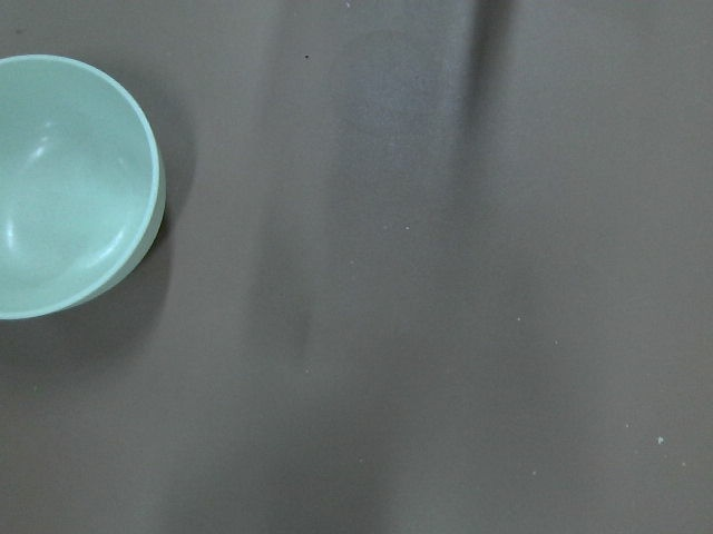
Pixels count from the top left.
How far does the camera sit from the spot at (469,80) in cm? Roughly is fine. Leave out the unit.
32

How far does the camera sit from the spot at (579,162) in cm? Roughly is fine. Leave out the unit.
31

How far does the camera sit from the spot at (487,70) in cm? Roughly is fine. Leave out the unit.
32

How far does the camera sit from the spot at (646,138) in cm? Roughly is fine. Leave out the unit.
31

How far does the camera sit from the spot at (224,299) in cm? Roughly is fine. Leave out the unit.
30

